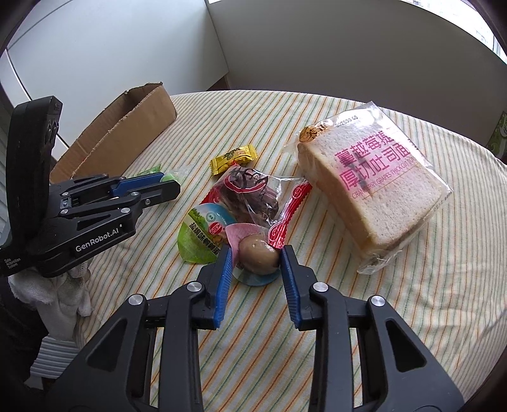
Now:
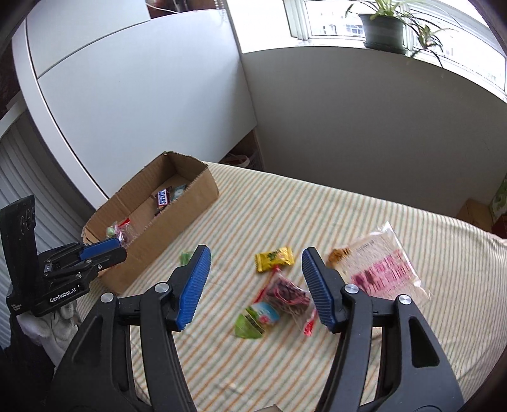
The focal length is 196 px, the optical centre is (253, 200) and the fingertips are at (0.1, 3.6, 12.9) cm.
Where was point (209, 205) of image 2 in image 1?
[166, 128]
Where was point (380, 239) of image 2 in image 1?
[365, 115]
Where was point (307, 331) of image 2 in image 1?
[276, 240]
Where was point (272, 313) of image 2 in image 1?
[225, 217]
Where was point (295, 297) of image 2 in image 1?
[253, 185]
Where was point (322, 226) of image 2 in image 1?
[292, 122]
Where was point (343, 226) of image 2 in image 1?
[316, 121]
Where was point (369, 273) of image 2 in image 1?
[360, 150]
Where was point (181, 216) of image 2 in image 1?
[132, 138]
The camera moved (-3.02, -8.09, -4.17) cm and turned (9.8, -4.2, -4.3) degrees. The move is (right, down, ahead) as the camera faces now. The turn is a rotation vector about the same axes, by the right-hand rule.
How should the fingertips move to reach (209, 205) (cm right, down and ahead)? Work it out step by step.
Match in image 1: (166, 128)
Lens distortion: too large to triangulate
Estimated depth ~ 32.6 cm
Right of the camera ~ -7.5 cm
Down from the camera ~ 1.0 cm
From the fingertips = (right, down, depth) - fingertips = (-7.5, 1.0, 32.6) - (0.1, 3.6, 12.9) = (-7.6, -2.6, 19.7) cm
Between the fingers? no
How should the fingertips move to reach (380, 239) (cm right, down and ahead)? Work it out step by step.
Match in image 1: (365, 115)
Lens distortion: too large to triangulate
Estimated depth ~ 17.2 cm
Right of the camera ~ 13.4 cm
Down from the camera ~ 4.2 cm
From the fingertips = (right, down, depth) - fingertips = (13.4, 4.2, 17.2) - (0.1, 3.6, 12.9) = (13.3, 0.6, 4.3) cm
Between the fingers? no
